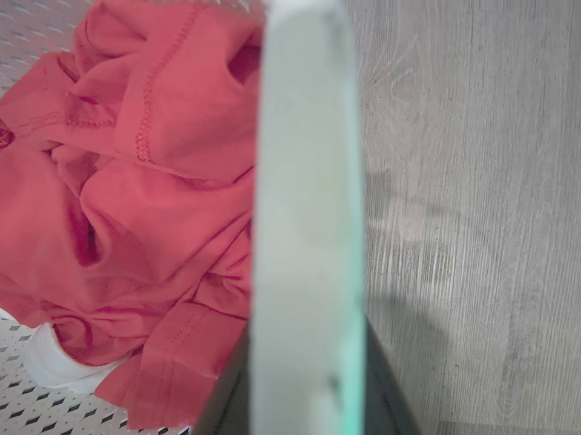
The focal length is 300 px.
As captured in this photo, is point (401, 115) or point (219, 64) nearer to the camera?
point (219, 64)

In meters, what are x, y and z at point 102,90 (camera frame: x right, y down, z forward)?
(-0.089, -0.060, 0.143)

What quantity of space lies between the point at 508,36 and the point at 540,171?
172 mm

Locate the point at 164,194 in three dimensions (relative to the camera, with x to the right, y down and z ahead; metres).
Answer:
(-0.056, -0.010, 0.136)

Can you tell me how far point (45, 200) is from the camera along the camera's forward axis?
15.1 cm

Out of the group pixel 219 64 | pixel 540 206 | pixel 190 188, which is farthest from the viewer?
pixel 540 206

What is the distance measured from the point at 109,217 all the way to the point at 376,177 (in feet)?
0.967

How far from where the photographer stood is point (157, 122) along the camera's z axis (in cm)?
12.1

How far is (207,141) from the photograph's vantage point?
12.6 centimetres

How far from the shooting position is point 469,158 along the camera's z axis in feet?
1.138

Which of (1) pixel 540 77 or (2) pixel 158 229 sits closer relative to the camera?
(2) pixel 158 229

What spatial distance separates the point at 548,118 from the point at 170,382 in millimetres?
460

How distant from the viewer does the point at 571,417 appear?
32.2cm

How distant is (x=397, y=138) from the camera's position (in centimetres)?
36.1

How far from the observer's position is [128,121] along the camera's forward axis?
0.411 ft

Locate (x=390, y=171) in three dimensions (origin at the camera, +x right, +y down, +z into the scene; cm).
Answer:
(12.1, -5.7, 36.1)

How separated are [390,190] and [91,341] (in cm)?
31.9

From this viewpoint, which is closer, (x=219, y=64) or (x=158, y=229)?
(x=219, y=64)

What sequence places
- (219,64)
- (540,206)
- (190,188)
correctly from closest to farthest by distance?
(219,64) → (190,188) → (540,206)

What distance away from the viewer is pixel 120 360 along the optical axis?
6.65 inches

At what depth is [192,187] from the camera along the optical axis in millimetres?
137

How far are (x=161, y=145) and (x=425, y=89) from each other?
13.58 inches

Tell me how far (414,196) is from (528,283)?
16.6 cm
